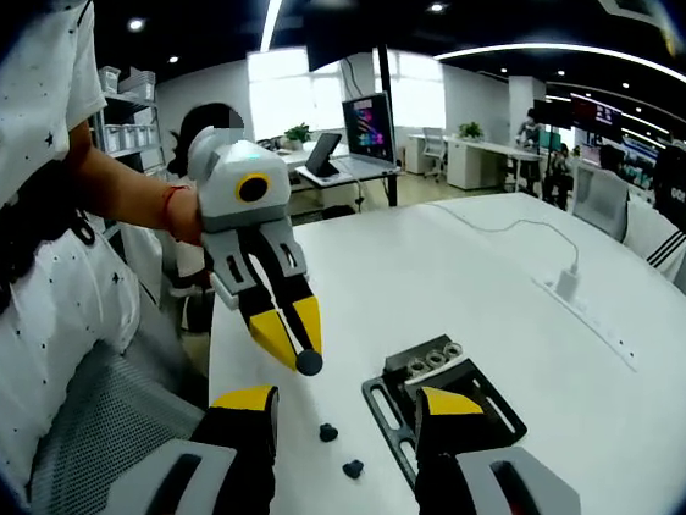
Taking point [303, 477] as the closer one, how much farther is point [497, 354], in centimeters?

approximately 10.6 centimeters

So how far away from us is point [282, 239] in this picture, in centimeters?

approximately 22.0 centimeters

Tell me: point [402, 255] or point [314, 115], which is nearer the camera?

point [402, 255]

